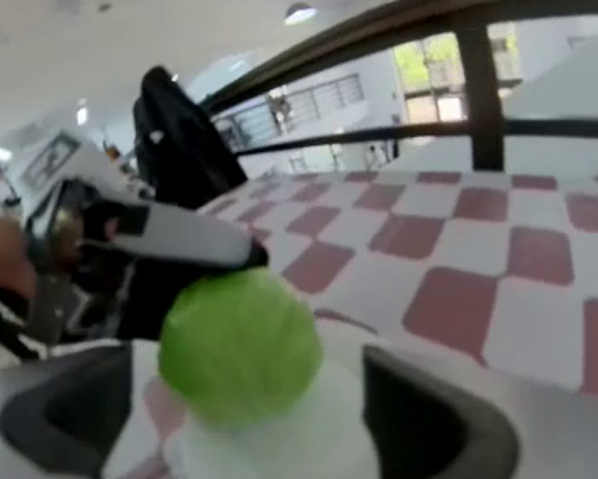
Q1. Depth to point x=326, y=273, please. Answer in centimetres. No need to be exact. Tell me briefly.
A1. The camera is separated from point x=326, y=273 by 27 centimetres.

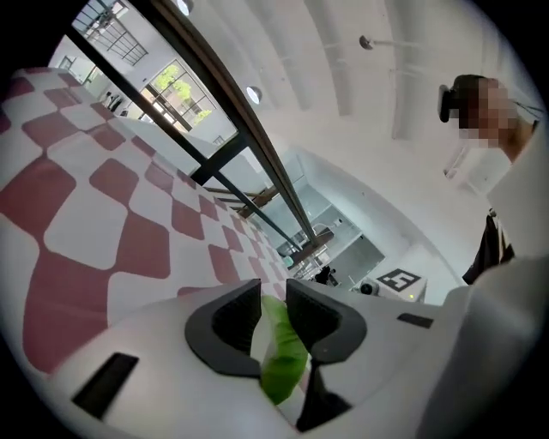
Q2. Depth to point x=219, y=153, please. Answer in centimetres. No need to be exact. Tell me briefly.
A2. The camera is separated from point x=219, y=153 by 41 centimetres.

